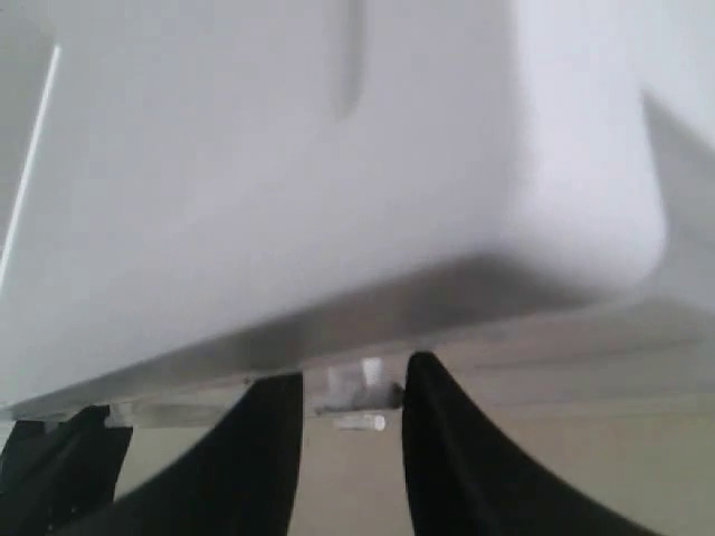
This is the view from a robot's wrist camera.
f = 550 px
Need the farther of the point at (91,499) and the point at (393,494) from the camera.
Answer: Probably the point at (393,494).
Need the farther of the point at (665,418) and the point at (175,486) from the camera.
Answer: Probably the point at (665,418).
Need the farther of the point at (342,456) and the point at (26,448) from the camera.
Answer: Probably the point at (342,456).
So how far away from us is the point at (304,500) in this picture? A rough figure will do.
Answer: Roughly 43 cm from the viewpoint.
